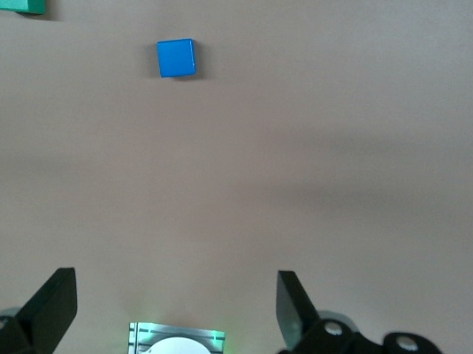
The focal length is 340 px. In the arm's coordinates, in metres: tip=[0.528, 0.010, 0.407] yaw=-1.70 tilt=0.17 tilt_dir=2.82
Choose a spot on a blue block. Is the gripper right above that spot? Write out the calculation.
Blue block: at (176, 53)
Where the gripper would land: (201, 119)
Offset right in the image ≈ -0.034 m
Offset up in the image ≈ 0.104 m
Image right, in the arm's axes = (cos(yaw), sin(yaw)) = (cos(-1.70), sin(-1.70)) = (-0.129, -0.992)
Image up, in the arm's axes = (-sin(yaw), cos(yaw)) = (0.992, -0.129)
Move = offset right × image right + offset up × image up = -0.034 × (-0.129, -0.992) + 0.104 × (0.992, -0.129) = (0.108, 0.020) m
Goal = tip + move = (0.528, 0.010) + (0.108, 0.020) = (0.636, 0.030) m
Distance to move = √(0.108² + 0.020²) = 0.110 m
Lined up (within 0.02 m)? 0.110 ≥ 0.02, so no
